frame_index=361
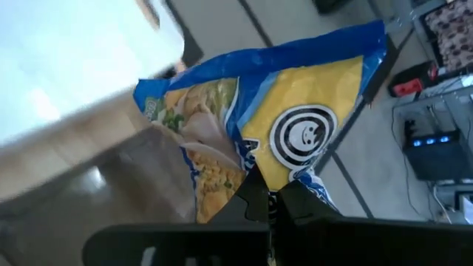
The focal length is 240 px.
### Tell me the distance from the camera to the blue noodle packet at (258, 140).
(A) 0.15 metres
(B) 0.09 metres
B

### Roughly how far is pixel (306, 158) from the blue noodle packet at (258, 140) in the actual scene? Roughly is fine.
0.02 metres

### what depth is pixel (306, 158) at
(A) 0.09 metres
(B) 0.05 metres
A

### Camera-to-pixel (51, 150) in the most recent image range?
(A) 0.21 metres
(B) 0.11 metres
A

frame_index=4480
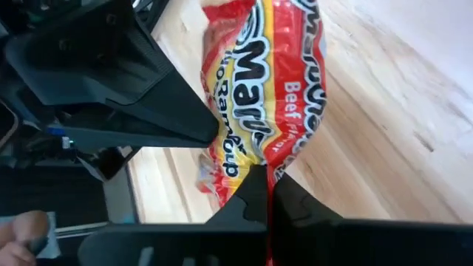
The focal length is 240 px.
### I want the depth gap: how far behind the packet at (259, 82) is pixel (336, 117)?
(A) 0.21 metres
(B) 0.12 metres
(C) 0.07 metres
B

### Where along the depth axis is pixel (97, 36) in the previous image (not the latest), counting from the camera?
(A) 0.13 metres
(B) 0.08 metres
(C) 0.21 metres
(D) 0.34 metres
C

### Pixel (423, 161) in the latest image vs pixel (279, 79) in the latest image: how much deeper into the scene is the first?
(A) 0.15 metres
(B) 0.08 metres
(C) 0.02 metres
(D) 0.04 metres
B

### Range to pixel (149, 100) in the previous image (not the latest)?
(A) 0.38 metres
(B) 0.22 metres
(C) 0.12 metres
C

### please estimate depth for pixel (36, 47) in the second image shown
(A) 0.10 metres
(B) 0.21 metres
A

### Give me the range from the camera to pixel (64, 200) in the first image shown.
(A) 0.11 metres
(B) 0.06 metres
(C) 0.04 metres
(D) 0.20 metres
D

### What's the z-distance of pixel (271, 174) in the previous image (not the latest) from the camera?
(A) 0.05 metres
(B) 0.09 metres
B

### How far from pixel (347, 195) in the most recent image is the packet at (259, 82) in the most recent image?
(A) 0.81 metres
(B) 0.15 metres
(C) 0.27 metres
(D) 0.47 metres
B

